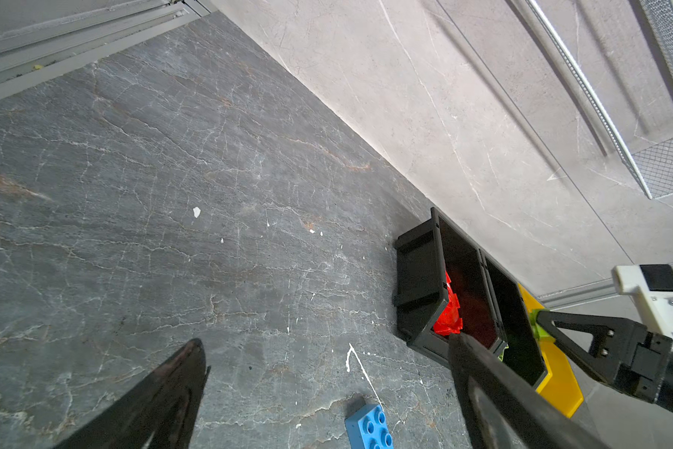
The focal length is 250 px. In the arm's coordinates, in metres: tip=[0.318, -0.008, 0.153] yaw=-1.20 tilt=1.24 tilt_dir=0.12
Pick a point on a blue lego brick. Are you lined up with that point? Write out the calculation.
Blue lego brick: at (367, 431)
Where the gripper would land if it went straight down: (214, 397)
Gap right in the image: about 0.127 m
Gap up in the image: about -0.019 m
Image right, in the arm's axes = (cos(yaw), sin(yaw)) = (cos(-1.20), sin(-1.20)) = (0.362, -0.932)
Image up, in the arm's axes = (-sin(yaw), cos(yaw)) = (0.932, 0.362)
Move = gap right * image right + gap up * image up = 0.127 * (0.362, -0.932) + (-0.019) * (0.932, 0.362) = (0.028, -0.125) m
Goal = tip + move = (0.318, -0.008) + (0.028, -0.125) = (0.346, -0.133) m
Length of the move = sqrt(0.028^2 + (-0.125)^2) = 0.128 m
Lined up (within 0.02 m)? 0.128 >= 0.02, so no
